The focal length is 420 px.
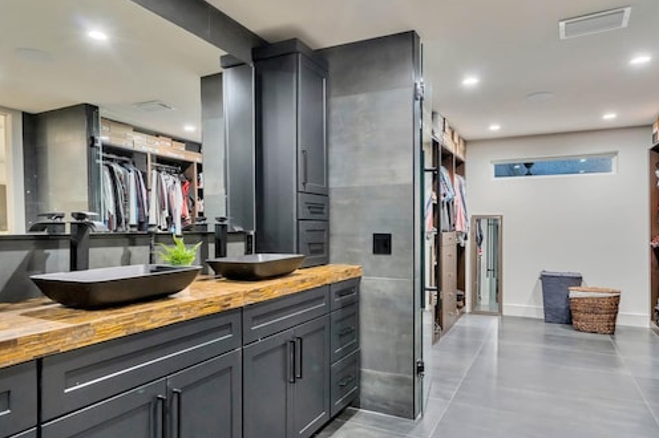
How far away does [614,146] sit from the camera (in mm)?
5501

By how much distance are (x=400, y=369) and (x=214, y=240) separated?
148cm

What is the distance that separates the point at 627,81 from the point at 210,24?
352 cm

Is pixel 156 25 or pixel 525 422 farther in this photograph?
pixel 525 422

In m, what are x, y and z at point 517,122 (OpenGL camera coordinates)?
(2.31, 1.18, -5.19)

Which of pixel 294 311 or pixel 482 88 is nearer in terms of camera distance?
pixel 294 311

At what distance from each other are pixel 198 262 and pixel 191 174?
52cm

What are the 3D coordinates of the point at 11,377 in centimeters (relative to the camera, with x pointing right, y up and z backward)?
(-79, -40, -105)

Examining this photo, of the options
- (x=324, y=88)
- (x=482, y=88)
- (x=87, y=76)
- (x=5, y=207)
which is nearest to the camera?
(x=5, y=207)

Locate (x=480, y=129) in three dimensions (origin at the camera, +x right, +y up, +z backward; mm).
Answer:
(1979, 1175, -5536)

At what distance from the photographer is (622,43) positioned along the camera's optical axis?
2.92 metres

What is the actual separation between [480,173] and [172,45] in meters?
5.02

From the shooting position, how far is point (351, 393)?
2820 mm

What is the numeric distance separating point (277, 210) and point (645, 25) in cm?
262

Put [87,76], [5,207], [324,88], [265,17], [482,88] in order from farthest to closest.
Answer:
[482,88], [324,88], [265,17], [87,76], [5,207]

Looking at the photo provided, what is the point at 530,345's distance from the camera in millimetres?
4463

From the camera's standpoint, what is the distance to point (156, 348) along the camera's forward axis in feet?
4.71

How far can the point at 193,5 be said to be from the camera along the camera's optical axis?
2.33 m

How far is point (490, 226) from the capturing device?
6281 mm

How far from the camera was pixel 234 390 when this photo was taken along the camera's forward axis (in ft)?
5.79

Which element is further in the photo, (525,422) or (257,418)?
(525,422)

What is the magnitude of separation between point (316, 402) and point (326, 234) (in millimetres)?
1133

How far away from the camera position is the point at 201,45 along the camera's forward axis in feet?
7.99
